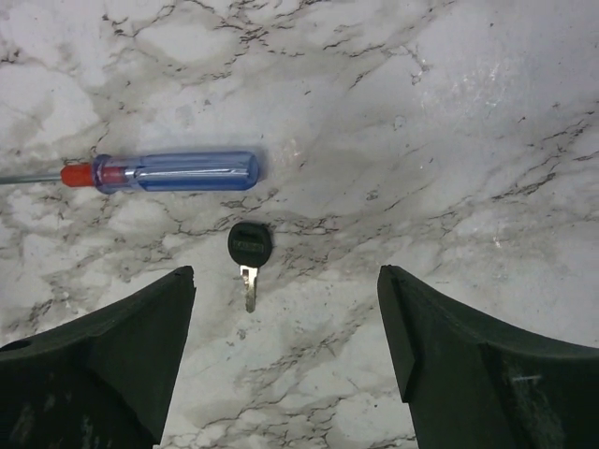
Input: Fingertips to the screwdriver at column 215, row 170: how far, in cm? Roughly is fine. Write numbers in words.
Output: eight centimetres
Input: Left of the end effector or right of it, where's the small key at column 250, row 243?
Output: left
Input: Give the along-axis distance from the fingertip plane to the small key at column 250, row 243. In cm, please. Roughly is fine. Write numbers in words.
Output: five centimetres
